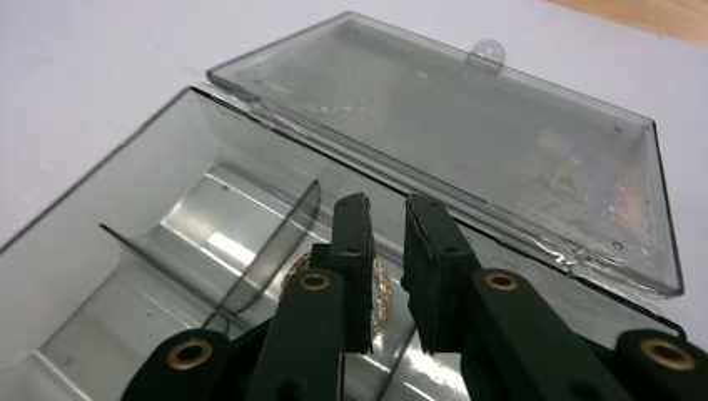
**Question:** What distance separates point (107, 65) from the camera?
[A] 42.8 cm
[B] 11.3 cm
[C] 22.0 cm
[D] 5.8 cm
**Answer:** C

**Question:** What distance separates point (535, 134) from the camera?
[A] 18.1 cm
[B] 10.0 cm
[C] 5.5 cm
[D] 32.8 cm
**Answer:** A

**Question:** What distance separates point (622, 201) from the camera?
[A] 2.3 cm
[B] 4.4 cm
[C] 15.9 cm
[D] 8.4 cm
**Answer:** C

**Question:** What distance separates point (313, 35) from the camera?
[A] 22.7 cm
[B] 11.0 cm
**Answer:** A

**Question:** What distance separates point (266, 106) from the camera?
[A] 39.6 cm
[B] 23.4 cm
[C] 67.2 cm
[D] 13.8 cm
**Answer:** D

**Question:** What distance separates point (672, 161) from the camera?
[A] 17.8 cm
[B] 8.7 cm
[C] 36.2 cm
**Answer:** A

